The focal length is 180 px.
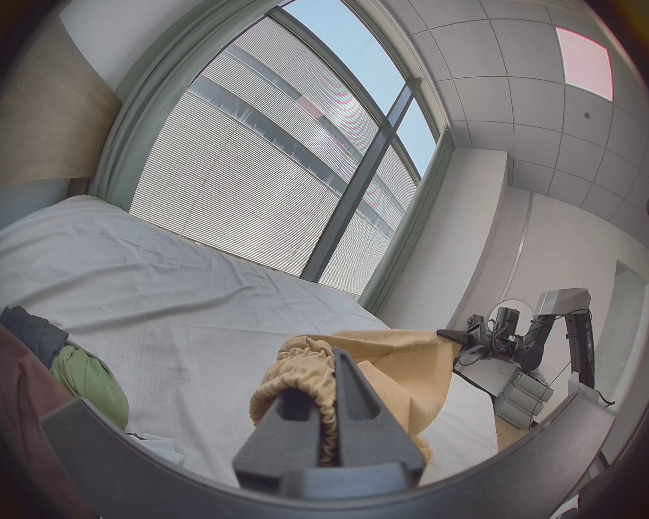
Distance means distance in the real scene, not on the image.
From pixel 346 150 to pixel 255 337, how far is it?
1.508 metres

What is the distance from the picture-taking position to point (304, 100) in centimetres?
101.2

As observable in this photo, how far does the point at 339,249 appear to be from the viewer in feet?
5.252

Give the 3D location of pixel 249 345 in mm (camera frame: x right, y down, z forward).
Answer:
(-186, 214, 400)

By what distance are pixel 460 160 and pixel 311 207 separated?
7.553 ft

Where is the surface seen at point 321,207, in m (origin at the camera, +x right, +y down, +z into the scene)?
(-0.021, -0.427, 1.435)

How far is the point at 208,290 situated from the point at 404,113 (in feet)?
7.132

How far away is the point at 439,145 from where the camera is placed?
1.814m

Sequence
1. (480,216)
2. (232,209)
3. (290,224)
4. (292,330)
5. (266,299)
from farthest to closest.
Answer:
(480,216) > (290,224) > (232,209) > (266,299) > (292,330)

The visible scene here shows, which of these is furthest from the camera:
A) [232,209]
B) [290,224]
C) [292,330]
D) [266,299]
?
[290,224]

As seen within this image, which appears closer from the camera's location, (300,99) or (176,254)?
(176,254)

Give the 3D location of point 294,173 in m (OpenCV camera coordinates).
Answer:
(-0.211, -0.613, 1.192)

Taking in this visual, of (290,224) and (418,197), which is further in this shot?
(418,197)

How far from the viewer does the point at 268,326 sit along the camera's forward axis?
526mm

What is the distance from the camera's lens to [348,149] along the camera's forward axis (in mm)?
1374

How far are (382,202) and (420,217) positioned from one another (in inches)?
23.71

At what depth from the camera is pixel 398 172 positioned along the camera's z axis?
5.716 feet

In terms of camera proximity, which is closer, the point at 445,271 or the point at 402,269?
the point at 445,271

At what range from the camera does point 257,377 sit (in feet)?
1.047

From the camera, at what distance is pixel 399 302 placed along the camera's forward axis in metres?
1.968

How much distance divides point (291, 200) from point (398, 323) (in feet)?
5.589

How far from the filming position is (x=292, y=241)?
138.6cm

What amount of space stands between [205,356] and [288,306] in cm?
46.9
